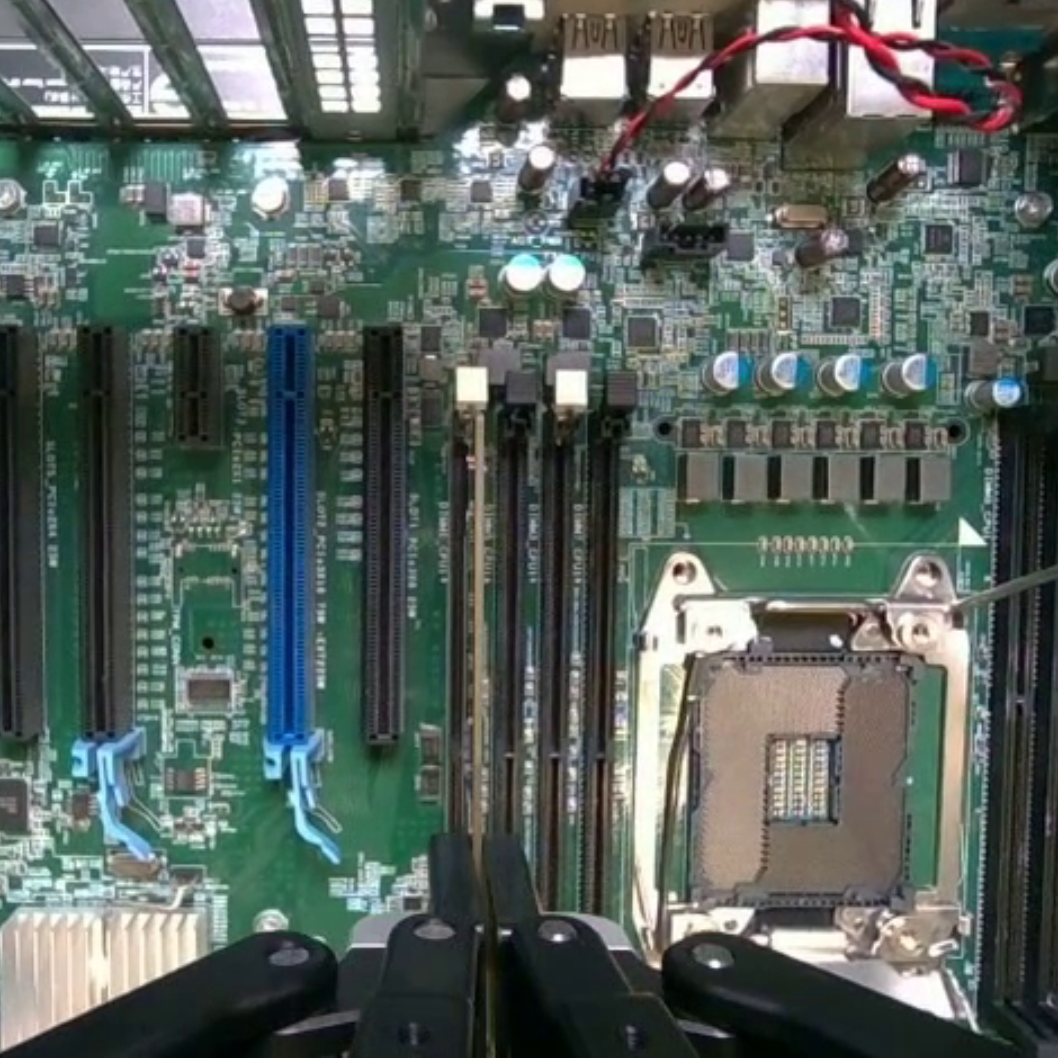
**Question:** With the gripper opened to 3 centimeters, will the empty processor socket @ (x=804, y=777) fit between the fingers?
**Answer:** no

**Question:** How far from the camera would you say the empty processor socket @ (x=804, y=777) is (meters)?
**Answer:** 0.203 meters

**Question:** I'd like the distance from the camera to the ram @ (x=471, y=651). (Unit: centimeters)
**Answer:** 20.1 centimeters

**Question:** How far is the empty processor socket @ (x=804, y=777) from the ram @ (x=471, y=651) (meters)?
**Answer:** 0.083 meters

